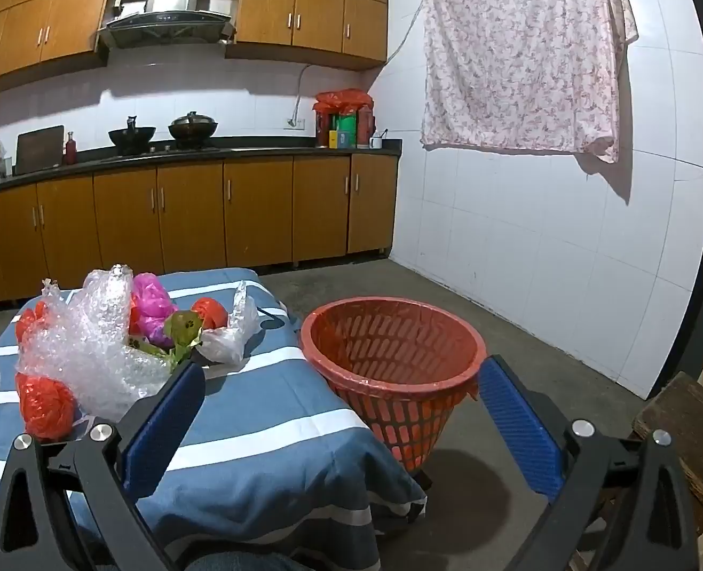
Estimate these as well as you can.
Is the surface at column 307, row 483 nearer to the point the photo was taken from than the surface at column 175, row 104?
Yes
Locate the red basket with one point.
column 392, row 357
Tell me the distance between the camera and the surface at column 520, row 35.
42.6 inches
